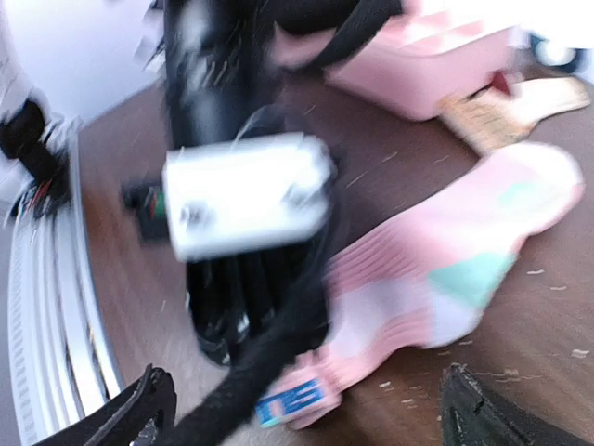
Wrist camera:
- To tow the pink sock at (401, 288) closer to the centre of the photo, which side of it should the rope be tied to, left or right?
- left
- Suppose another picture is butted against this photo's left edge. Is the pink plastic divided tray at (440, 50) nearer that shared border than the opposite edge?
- no
